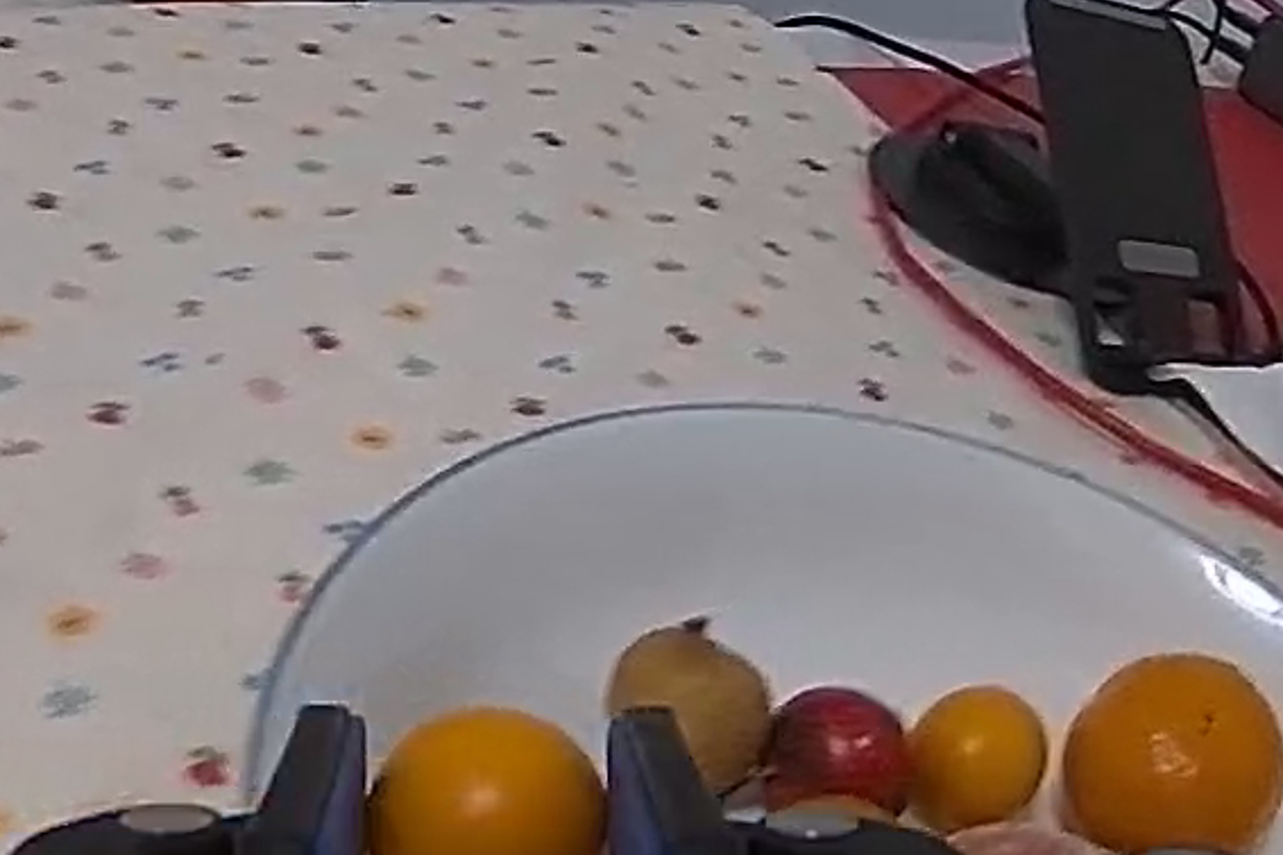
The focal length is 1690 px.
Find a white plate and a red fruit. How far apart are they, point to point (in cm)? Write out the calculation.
White plate: pixel (515, 513), depth ≈ 26.6 cm
Red fruit: pixel (837, 745), depth ≈ 24.5 cm
Gap across the image ≈ 5.9 cm
Depth gap = 26.6 − 24.5 = 2.1 cm
Total distance = √(gap across the image² + depth gap²) = √(5.9² + 2.1²) = 6.3 cm
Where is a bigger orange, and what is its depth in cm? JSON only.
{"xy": [1177, 756], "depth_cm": 24.8}
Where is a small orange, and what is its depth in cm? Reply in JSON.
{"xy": [486, 842], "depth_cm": 13.8}
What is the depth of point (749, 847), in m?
0.11
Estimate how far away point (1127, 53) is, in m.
0.45
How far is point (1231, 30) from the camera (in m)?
0.69
